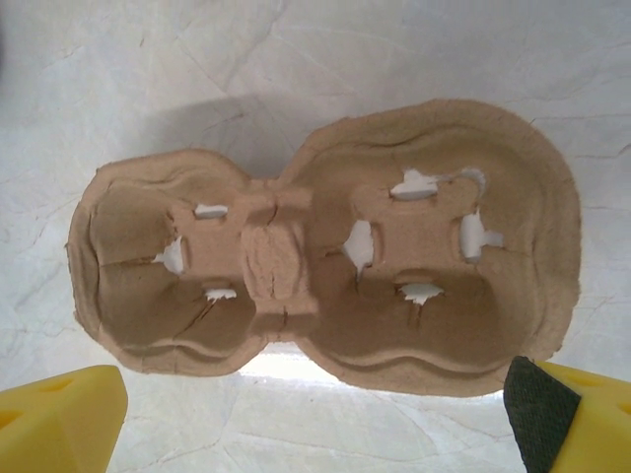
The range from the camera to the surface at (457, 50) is 0.167m.
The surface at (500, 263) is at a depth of 0.150m.
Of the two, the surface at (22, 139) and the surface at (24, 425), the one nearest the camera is the surface at (24, 425).
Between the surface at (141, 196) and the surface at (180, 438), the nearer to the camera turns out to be the surface at (141, 196).
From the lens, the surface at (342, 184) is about 0.176m away.
